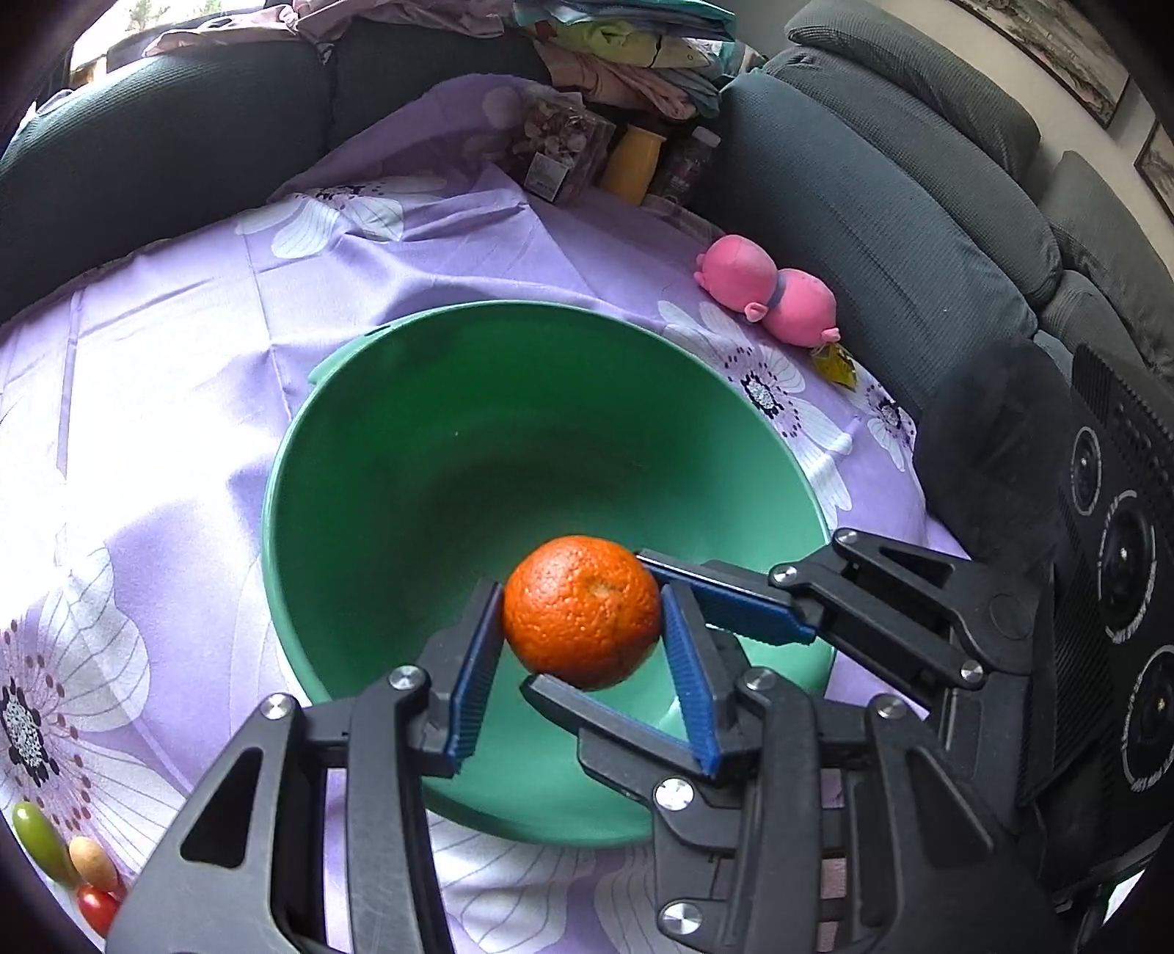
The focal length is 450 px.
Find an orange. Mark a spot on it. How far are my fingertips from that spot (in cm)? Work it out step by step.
Where the fingertips would meet: at (588, 597), depth ≈ 13.1 cm
Orange: at (582, 610), depth ≈ 10.2 cm
Ahead = object depth − fingertip depth = 10.2 − 13.1 = -2.9 cm
Right of the fingertips ≈ -0.1 cm
Down from the fingertips ≈ -0.5 cm
Distance = √(ahead² + right² + down²) = √((-2.9)² + (-0.1)² + (-0.5)²) = 2.9 cm
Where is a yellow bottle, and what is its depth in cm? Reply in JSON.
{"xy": [634, 161], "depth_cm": 50.9}
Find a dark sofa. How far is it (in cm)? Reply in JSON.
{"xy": [880, 169], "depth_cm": 46.2}
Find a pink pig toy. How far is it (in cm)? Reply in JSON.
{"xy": [767, 293], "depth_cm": 43.0}
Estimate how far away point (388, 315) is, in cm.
24.1
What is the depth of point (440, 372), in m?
0.18
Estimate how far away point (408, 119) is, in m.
0.33
